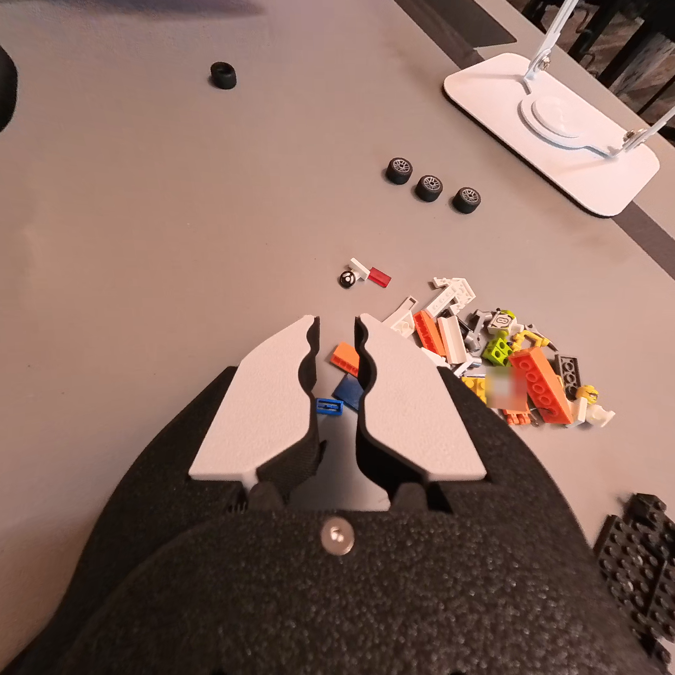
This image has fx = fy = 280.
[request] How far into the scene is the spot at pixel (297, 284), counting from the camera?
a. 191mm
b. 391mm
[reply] a. 191mm
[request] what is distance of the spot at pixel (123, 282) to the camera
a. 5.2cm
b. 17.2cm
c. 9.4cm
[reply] b. 17.2cm
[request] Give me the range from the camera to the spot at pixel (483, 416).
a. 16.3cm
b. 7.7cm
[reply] b. 7.7cm
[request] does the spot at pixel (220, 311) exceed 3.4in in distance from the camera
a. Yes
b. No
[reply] a. Yes
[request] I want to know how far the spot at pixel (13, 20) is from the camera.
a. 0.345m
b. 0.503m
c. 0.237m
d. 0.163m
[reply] c. 0.237m
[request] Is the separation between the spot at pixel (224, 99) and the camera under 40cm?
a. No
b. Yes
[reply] b. Yes
